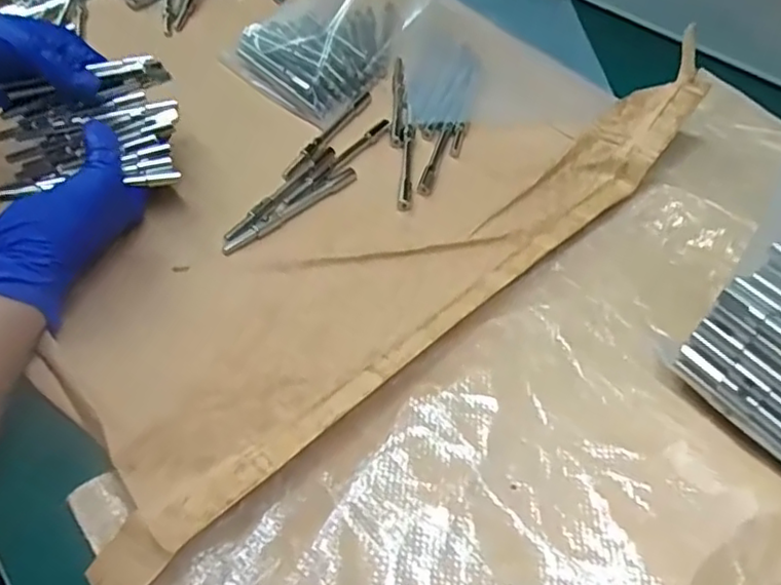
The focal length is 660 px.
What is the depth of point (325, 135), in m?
0.52
